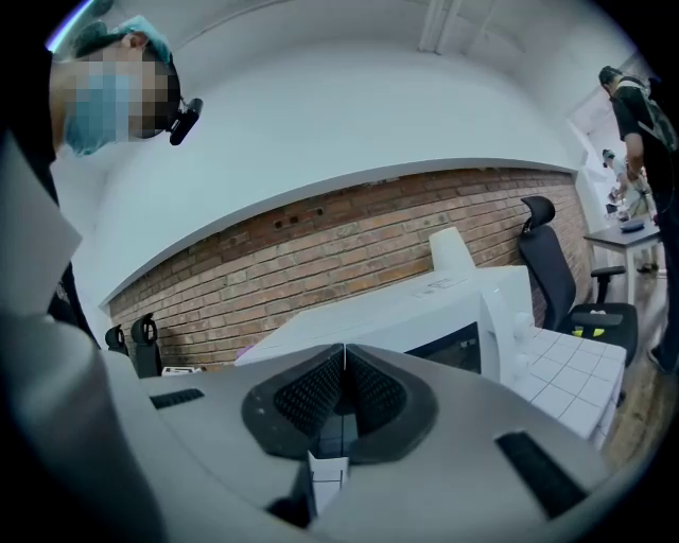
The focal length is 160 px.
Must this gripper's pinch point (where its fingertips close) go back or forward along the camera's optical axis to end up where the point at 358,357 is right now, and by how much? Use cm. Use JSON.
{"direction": "back", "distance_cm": 2.1}

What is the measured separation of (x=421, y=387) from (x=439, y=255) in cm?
58.7

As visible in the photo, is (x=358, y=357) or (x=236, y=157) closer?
(x=358, y=357)

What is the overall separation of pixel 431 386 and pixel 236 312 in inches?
32.52

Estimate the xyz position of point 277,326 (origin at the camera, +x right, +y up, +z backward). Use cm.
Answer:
(-28.7, -26.0, -64.7)

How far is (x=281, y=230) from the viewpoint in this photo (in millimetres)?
677

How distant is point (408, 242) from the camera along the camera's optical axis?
66.2cm

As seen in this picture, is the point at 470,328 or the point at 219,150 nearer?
the point at 470,328

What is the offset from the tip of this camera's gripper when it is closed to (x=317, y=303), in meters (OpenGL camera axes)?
(-0.099, -0.102, -0.545)

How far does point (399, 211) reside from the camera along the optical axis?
67.2 centimetres

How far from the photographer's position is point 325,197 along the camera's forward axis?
68.2 cm

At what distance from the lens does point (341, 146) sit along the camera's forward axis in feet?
1.813

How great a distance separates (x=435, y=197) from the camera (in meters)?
0.674

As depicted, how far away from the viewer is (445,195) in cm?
67.4

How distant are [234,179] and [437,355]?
0.840 meters

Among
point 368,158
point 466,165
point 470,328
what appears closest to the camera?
point 470,328

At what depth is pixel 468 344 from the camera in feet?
0.526

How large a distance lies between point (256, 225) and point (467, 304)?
0.794 m

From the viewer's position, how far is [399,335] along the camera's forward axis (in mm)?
166

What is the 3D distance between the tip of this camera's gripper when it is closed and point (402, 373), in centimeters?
5.5

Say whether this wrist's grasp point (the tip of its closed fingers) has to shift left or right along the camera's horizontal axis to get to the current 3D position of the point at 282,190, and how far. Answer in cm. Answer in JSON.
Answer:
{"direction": "left", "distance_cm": 21.9}

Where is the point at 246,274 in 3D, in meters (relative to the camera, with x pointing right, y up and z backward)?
(-0.441, -0.035, -0.668)

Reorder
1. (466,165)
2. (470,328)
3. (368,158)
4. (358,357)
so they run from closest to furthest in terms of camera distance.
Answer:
(358,357) < (470,328) < (368,158) < (466,165)

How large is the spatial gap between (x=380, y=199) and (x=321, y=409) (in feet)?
2.407

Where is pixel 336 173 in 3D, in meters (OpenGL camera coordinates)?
(-0.024, 0.344, -0.545)

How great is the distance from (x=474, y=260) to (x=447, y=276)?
535 millimetres

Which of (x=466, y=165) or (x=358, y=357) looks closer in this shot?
(x=358, y=357)
